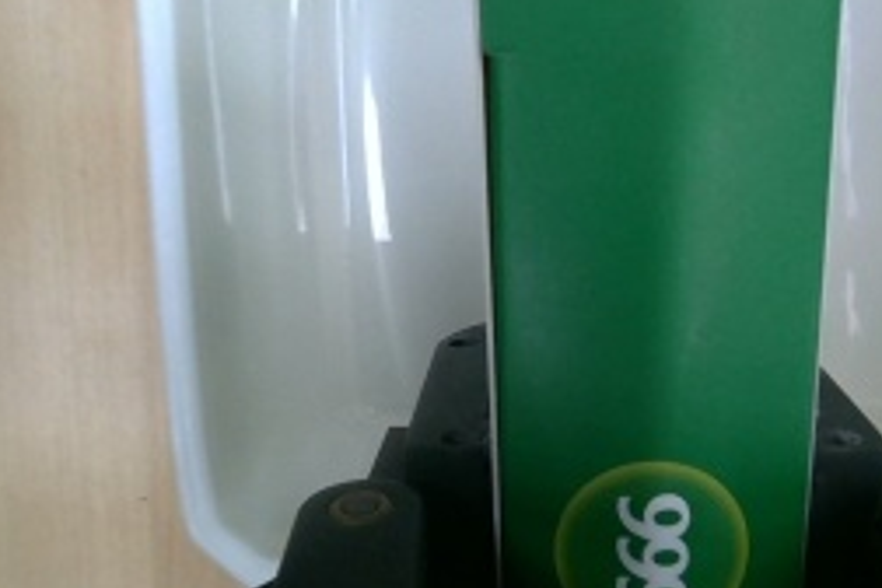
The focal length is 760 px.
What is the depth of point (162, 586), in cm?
29.5
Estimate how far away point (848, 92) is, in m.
0.29
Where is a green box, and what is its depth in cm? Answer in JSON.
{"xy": [659, 68], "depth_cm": 6.2}
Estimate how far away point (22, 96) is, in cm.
27.1
